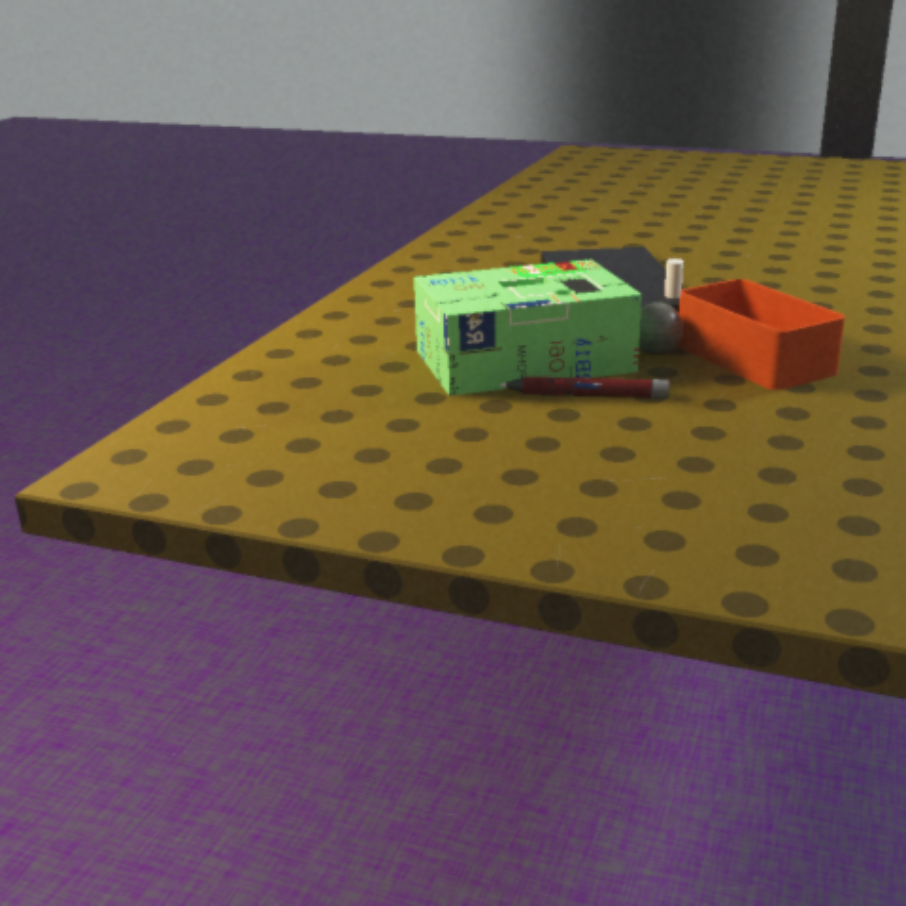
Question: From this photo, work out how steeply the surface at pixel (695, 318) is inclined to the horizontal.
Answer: Approximately 90 degrees

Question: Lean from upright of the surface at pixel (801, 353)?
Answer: Approximately 0 degrees

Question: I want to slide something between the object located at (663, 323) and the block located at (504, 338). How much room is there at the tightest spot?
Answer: Approximately 1.0 cm

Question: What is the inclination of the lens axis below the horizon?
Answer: Approximately 25 degrees

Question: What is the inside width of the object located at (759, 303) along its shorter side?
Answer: Approximately 6.6 cm

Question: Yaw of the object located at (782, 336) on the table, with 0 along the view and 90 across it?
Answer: Approximately 27 degrees

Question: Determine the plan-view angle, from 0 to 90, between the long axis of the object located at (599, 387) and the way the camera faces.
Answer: Approximately 82 degrees

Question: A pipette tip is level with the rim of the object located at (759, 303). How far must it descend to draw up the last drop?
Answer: Approximately 4.5 cm

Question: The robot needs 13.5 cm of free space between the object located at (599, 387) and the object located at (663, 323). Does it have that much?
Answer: No

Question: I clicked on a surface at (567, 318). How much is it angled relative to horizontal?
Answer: Approximately 90 degrees

